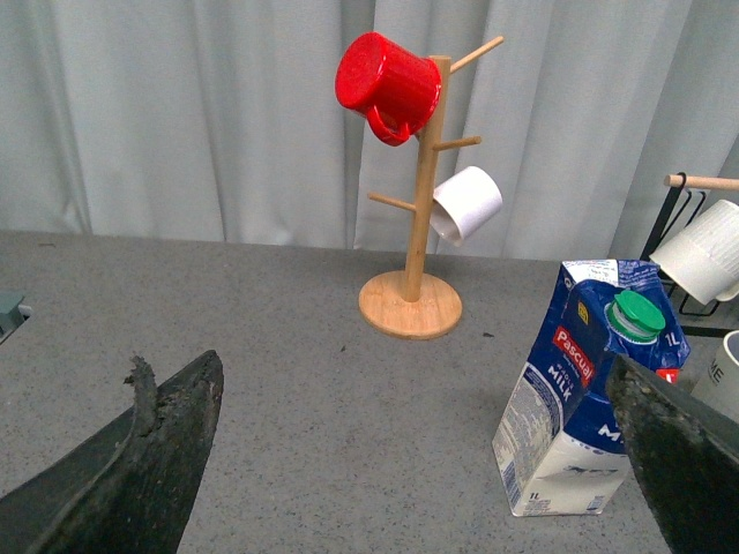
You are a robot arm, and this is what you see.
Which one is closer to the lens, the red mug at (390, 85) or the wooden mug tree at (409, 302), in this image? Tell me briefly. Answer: That's the red mug.
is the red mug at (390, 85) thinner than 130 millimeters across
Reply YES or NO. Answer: YES
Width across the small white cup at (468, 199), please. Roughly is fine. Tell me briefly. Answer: Roughly 62 millimeters.
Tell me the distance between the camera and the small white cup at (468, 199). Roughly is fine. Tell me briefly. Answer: That's 497 millimeters.
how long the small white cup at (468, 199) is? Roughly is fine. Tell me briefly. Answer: I'd put the small white cup at (468, 199) at 91 millimeters.
